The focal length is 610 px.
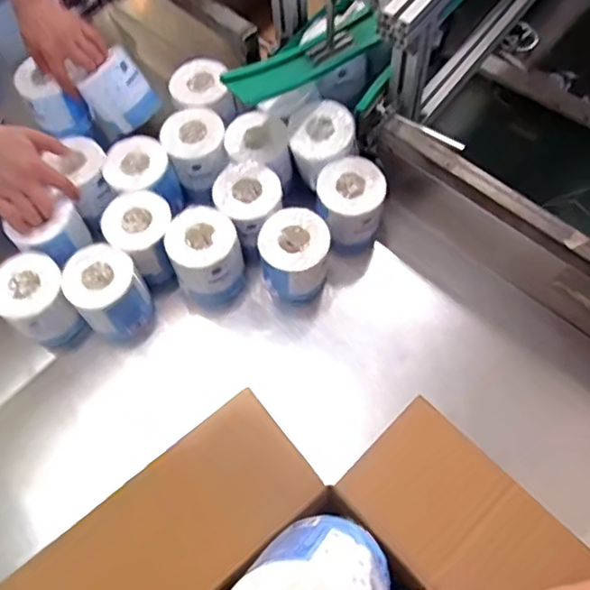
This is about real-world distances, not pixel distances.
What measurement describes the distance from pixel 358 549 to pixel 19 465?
1.929 feet

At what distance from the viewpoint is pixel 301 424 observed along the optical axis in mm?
922

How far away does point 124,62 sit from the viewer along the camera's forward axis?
39.60 inches

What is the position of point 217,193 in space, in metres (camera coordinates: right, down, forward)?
(-0.112, -0.147, 0.891)

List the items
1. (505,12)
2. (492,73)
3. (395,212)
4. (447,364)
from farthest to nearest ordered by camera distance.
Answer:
(492,73), (505,12), (395,212), (447,364)

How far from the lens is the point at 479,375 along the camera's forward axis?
93.3 centimetres

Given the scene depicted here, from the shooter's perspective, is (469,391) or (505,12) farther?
(505,12)

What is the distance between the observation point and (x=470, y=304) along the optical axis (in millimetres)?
1002

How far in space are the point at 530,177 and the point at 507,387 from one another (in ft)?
4.68

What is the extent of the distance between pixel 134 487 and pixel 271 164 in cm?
48.6

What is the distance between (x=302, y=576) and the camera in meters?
0.38

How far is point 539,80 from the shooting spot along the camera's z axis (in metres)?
2.18

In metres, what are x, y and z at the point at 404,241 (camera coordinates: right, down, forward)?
(0.178, -0.087, 0.997)

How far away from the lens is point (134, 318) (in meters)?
0.88

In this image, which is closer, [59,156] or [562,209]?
[59,156]

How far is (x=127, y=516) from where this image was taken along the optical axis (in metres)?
0.67

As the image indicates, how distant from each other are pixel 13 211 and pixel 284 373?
447 mm

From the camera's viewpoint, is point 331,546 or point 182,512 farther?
point 182,512

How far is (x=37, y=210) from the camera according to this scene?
0.87 m

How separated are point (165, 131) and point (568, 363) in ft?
2.44

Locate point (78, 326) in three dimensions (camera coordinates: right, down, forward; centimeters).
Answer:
(-30.9, 4.4, 87.3)

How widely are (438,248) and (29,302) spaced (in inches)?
24.29

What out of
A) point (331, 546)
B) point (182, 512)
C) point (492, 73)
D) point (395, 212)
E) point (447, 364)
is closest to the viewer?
point (331, 546)
